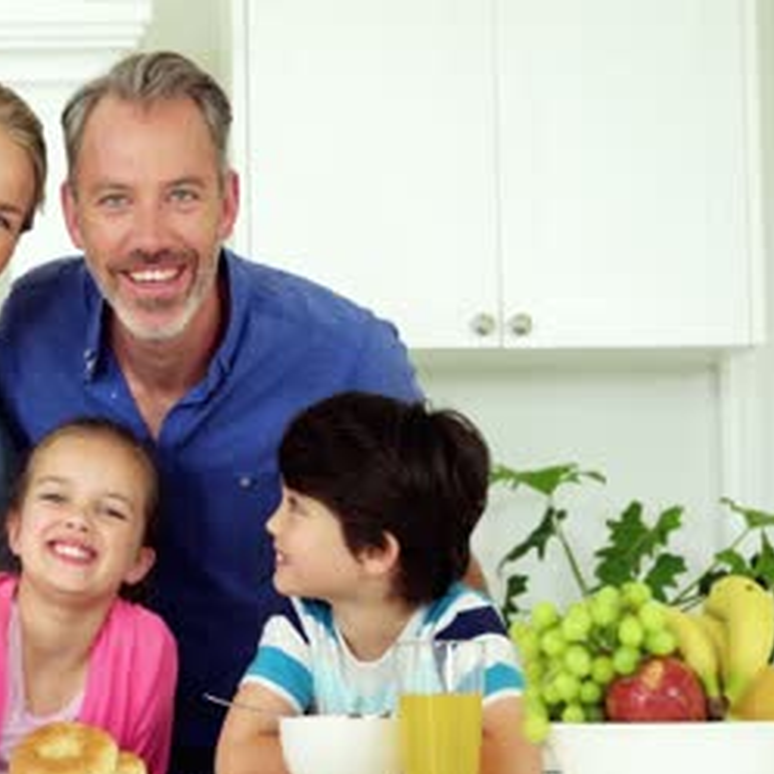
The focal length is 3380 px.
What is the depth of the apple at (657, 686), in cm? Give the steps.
Edge pixels: (604, 699), (708, 699)
Real size: about 6.1 cm
Apparent size = 708 - 604 = 104 px
Depth = focal length * real size / apparent size = 3380 * 6.1 / 104 = 198.2 cm
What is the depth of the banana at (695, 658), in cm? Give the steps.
Edge pixels: (668, 610), (720, 690)
Real size: about 5.7 cm
Apparent size = sqrt((720 - 668)^2 + (690 - 610)^2) = 95 px
Depth = focal length * real size / apparent size = 3380 * 5.7 / 95 = 202.8 cm
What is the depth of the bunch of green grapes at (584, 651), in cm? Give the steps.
Edge pixels: (524, 675), (677, 638)
Real size: about 9.3 cm
Apparent size = sqrt((677 - 524)^2 + (675 - 638)^2) = 157 px
Depth = focal length * real size / apparent size = 3380 * 9.3 / 157 = 200.2 cm
